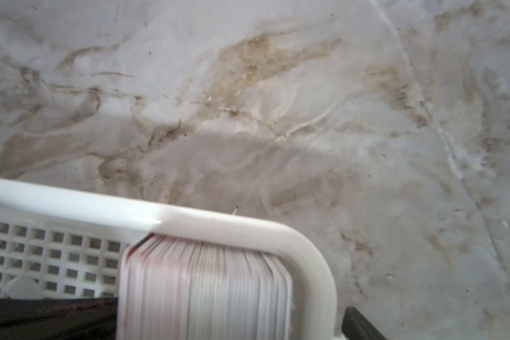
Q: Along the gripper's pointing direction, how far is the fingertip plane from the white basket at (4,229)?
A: The white basket at (4,229): 0.039 metres.
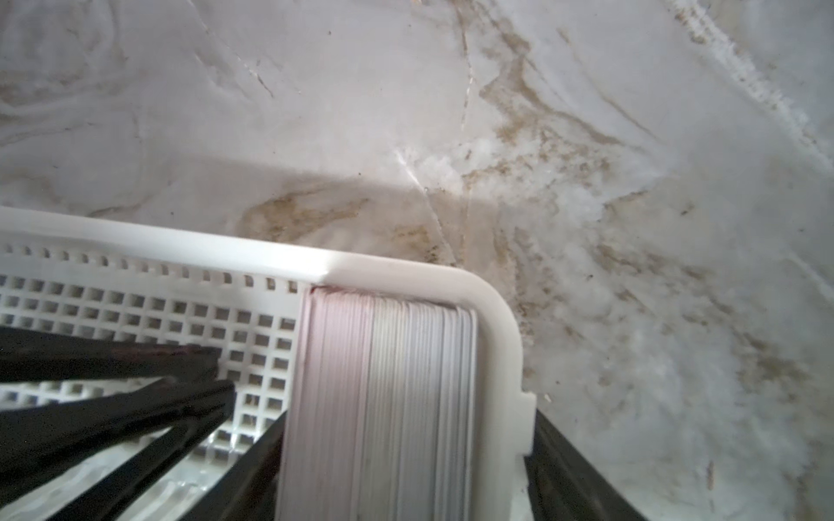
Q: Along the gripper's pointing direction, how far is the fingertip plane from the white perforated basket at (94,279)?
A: The white perforated basket at (94,279): 0.043 metres.
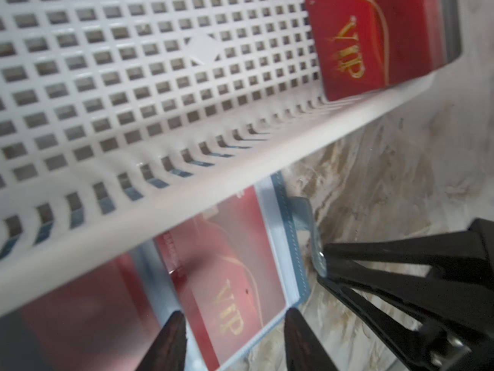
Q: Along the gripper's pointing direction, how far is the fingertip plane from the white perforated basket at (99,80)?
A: The white perforated basket at (99,80): 0.043 metres.
